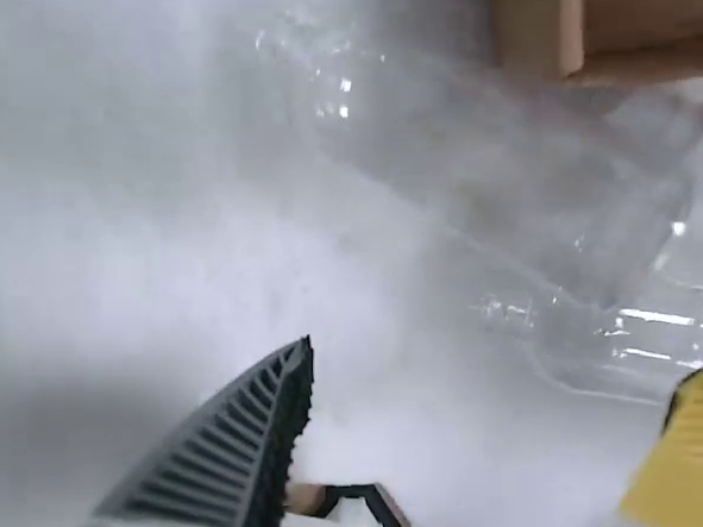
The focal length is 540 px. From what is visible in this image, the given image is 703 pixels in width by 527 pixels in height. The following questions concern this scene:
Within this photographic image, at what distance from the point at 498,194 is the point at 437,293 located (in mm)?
40

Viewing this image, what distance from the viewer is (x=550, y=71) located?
0.120 m

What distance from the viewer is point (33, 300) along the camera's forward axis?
18.0 centimetres

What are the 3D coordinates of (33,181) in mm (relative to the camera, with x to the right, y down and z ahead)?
(-99, -25, 167)

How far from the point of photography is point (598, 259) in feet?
0.616

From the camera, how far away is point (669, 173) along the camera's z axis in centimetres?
18.0

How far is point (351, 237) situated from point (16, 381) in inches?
5.02

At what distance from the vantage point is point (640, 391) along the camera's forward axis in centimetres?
20.6

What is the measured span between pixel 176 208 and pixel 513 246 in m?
0.113

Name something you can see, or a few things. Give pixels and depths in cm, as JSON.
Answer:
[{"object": "bench", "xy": [114, 187], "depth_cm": 17.0}]

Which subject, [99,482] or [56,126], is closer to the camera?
[56,126]

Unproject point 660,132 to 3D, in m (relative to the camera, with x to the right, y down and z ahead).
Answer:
(0.101, -0.043, 0.175)

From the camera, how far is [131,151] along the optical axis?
16.7cm

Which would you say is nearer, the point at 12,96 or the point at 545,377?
the point at 12,96

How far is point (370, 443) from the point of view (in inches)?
8.12

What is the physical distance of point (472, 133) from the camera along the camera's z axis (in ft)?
0.559

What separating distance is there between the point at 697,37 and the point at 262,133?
0.450 feet
